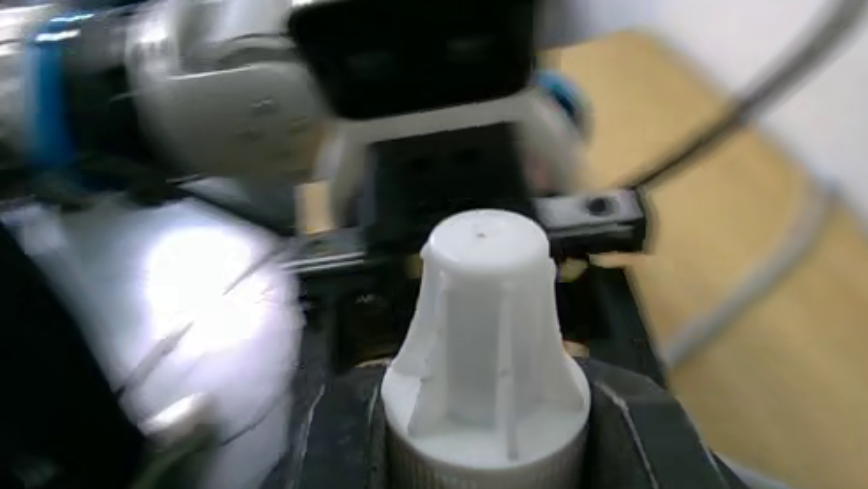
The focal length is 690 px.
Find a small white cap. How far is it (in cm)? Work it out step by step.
Pixel: (484, 394)
Edge pixels: (381, 389), (588, 389)
Size in pixels = 588 − 381 = 207 px
True size ≈ 2.5 cm
Depth = focal length × true size ÷ size in pixels = 690 × 2.5 ÷ 207 = 8.3 cm
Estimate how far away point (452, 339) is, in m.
0.079
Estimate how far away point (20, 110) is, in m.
0.220
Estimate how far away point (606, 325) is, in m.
0.135
